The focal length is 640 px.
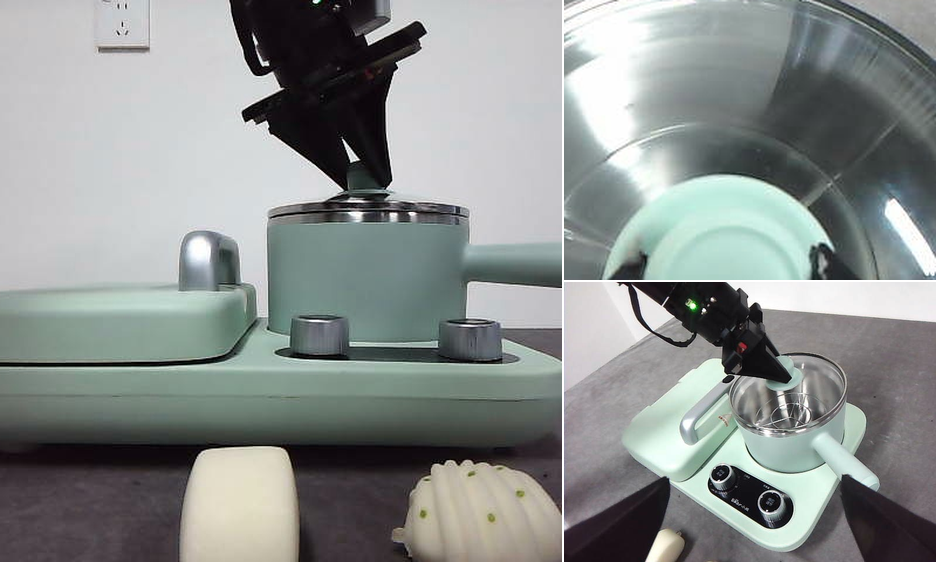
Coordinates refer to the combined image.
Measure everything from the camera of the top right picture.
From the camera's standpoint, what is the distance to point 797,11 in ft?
0.544

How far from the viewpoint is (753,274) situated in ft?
0.353

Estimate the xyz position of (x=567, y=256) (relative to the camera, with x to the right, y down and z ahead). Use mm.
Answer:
(-46, 29, 163)

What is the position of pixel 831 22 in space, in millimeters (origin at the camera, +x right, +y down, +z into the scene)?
(21, -30, 166)

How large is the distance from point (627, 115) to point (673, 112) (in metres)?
0.013

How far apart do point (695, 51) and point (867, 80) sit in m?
0.045

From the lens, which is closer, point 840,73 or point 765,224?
point 765,224

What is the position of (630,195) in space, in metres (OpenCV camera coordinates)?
(-0.031, 0.014, 0.168)

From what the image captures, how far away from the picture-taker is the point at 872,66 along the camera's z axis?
0.166 m

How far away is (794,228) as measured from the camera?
0.117 m

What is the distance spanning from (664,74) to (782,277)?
0.240 ft

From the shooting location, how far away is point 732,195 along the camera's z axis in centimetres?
11.7

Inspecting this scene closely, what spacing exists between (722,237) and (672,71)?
0.066m

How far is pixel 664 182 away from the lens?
0.559 ft

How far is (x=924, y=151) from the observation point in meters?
0.168

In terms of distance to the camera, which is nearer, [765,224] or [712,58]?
[765,224]

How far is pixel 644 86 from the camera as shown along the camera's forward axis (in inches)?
6.39

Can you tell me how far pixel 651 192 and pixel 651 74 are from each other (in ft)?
0.104

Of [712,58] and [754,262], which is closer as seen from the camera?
[754,262]

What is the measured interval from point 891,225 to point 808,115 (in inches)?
1.44

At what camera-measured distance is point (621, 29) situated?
157mm
